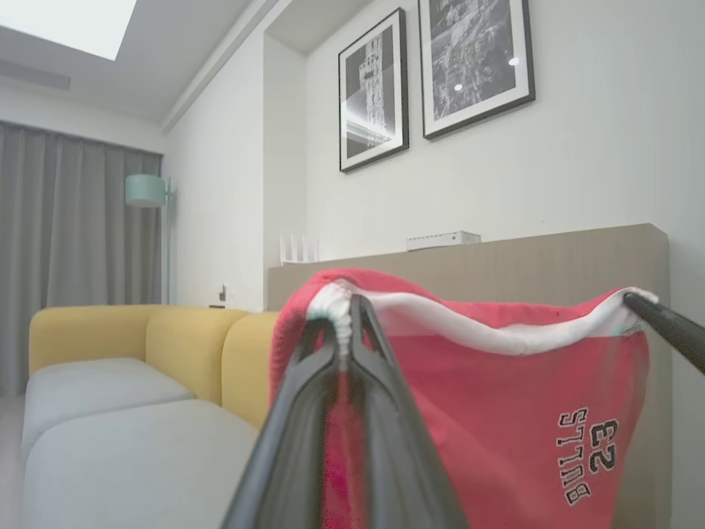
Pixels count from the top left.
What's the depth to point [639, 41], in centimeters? Roughly 96.2 centimeters from the viewpoint.
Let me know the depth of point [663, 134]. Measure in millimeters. Roughly 917 millimeters.
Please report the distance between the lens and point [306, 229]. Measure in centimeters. It's about 203.5 centimeters away.
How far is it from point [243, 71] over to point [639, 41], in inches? About 74.2 inches, straight-line.
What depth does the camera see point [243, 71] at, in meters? Close to 2.105 meters.
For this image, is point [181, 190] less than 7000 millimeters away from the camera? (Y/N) Y
